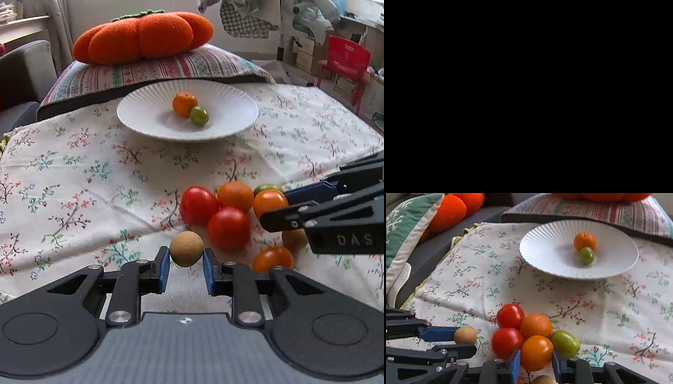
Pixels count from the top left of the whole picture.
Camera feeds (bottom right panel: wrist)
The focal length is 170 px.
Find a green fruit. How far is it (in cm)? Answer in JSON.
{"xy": [565, 344], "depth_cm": 17.5}
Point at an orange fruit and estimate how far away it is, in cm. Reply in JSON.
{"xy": [536, 326], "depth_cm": 19.0}
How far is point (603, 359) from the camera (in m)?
0.17
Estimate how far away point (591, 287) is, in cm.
25.0
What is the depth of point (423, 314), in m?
0.27
